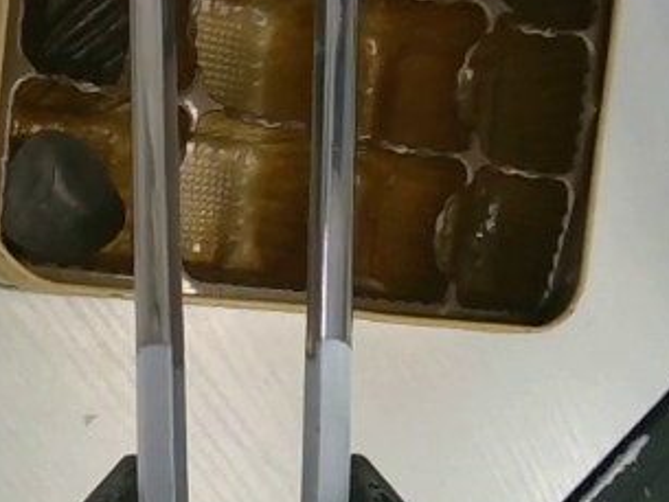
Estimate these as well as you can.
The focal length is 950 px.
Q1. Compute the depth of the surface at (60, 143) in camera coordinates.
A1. approx. 24.4 cm

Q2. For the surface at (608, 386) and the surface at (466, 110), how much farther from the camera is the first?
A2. approx. 10.2 cm

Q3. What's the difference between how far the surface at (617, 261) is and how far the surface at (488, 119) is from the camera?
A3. approx. 9.8 cm

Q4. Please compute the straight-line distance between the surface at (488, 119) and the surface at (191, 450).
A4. approx. 13.3 cm

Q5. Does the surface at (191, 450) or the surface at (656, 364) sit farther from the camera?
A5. the surface at (656, 364)

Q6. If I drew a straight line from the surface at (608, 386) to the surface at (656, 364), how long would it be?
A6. approx. 2.8 cm

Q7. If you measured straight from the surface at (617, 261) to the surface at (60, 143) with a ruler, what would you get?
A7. approx. 23.2 cm

